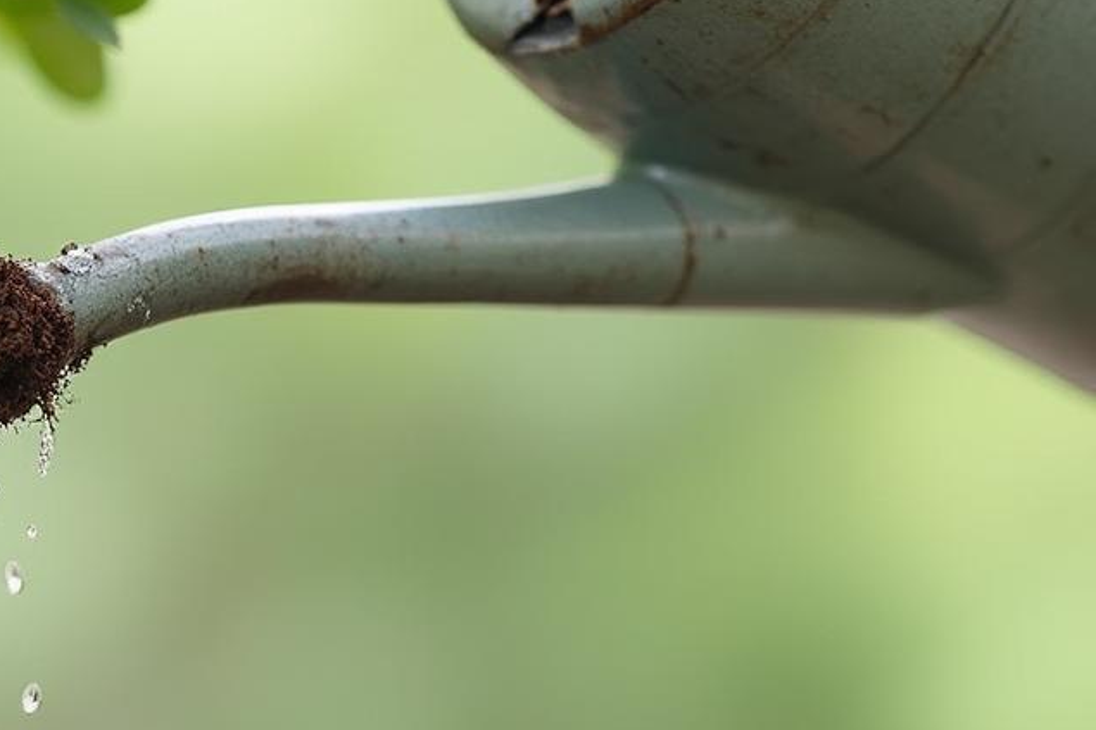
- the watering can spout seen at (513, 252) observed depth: 39.6 centimetres.
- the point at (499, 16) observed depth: 40.8 centimetres.
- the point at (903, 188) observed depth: 40.8 centimetres.
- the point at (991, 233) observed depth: 41.6 centimetres.
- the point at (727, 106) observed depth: 39.6 centimetres.
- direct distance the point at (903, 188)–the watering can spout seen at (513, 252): 5.4 centimetres.
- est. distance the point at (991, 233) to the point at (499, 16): 7.1 centimetres.
